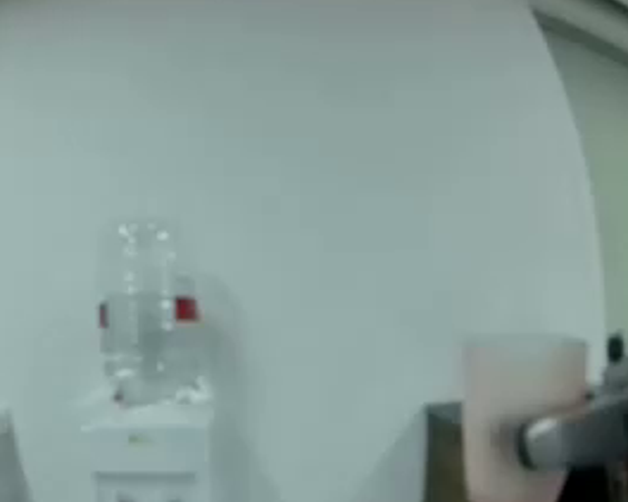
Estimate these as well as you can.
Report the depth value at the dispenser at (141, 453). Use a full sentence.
The z-distance from the camera to the dispenser at (141, 453) is 59.4 cm.
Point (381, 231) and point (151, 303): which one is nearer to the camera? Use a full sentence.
Of point (381, 231) and point (151, 303), the one in front from the camera's view is point (151, 303).
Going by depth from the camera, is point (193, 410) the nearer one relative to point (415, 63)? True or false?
True.
